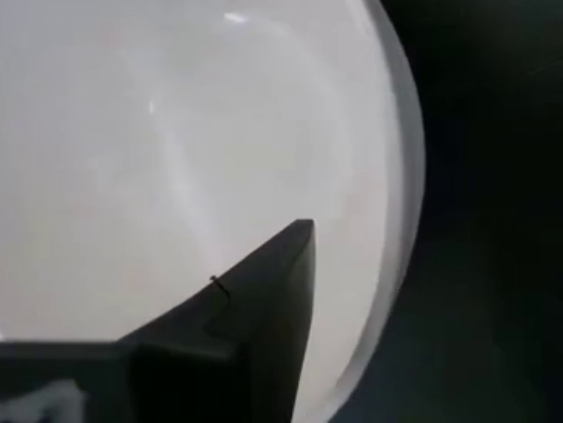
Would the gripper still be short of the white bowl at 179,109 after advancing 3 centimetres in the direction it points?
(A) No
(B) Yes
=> (B)
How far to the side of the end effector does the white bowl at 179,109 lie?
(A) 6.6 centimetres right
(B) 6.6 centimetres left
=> (B)
